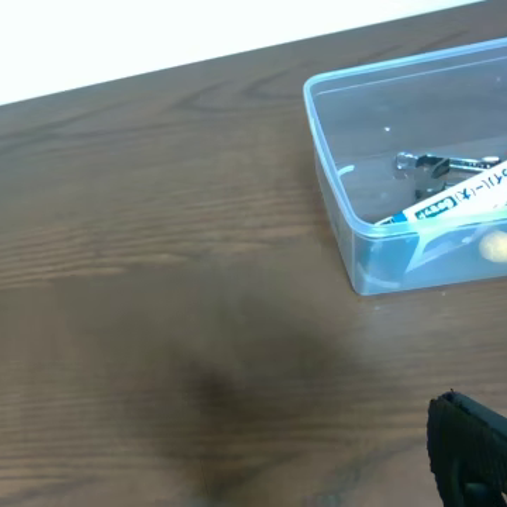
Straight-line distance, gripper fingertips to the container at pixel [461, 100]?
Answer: Roughly 44.3 centimeters
